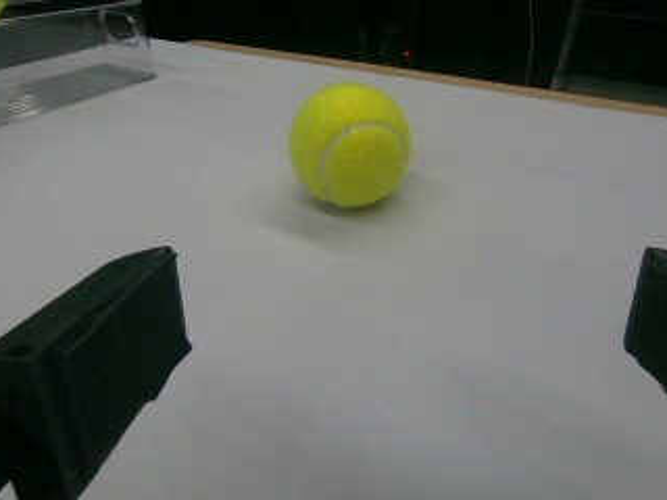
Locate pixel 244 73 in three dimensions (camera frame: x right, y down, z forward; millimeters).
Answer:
(-93, -188, 489)

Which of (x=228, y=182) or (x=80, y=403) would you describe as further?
(x=228, y=182)

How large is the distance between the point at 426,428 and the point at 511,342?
0.054 metres

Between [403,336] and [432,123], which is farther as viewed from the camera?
[432,123]

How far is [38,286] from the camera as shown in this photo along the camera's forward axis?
218 mm

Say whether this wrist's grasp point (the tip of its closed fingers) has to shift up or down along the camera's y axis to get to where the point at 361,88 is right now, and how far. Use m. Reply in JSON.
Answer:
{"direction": "up", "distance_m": 0.089}

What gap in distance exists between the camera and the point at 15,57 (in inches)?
14.65

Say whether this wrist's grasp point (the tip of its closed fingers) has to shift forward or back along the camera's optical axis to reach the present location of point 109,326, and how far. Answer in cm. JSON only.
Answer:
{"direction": "back", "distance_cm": 4.4}

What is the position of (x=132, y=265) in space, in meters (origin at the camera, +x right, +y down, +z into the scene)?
(-0.034, 0.003, 0.079)

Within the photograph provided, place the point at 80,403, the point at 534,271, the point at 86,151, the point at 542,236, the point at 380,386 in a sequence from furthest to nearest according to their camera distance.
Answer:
1. the point at 86,151
2. the point at 542,236
3. the point at 534,271
4. the point at 380,386
5. the point at 80,403

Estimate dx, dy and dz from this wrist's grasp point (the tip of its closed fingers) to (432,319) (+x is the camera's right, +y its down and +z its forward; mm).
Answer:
(25, 23, 78)

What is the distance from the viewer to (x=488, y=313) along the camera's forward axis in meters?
0.191

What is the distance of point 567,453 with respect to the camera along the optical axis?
0.139 m

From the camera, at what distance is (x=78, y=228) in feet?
0.841

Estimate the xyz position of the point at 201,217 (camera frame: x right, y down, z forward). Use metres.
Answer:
(-0.074, -0.018, 0.261)

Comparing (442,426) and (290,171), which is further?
(290,171)

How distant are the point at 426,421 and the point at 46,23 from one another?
1.385ft

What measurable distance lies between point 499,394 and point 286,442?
0.249 feet

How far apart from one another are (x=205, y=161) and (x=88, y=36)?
0.201 m

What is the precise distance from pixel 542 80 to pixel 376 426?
163.9 cm

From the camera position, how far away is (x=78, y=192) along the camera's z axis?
28.9cm

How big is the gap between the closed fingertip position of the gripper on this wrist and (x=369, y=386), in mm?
68

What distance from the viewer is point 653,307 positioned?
8.0cm

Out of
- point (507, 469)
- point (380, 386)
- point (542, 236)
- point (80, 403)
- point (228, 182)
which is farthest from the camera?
point (228, 182)

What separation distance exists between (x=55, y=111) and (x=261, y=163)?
220 millimetres

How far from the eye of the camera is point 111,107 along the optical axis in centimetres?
41.3

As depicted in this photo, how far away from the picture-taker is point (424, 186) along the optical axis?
0.281 meters
